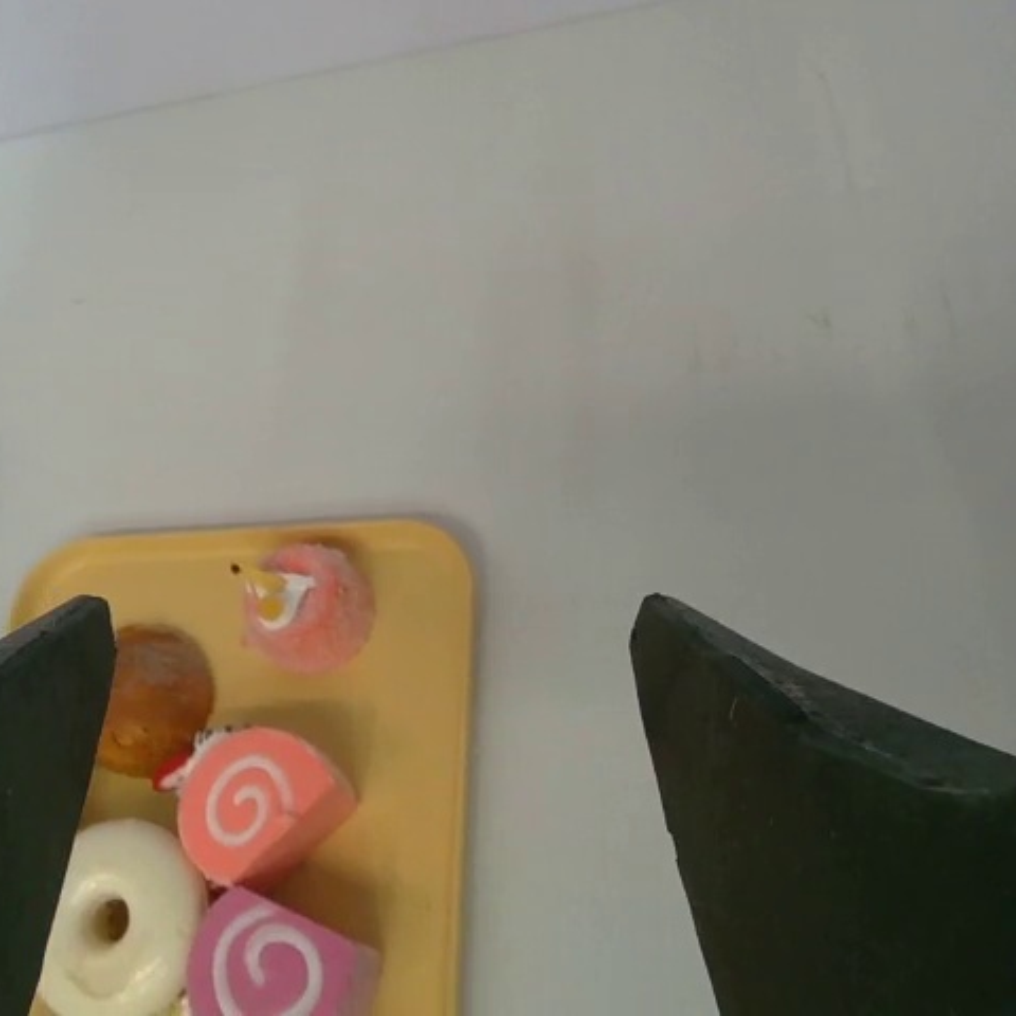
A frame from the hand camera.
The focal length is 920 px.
the swirl cake at (257, 801) est. width: 5.9 centimeters
distance from the swirl cake at (257, 801) to the bun at (153, 693): 7.4 centimeters
the swirl cake at (257, 801) depth: 32.7 centimeters
range to the white donut at (106, 913): 33.5 centimeters
estimated depth of the bun at (153, 693): 37.4 centimeters
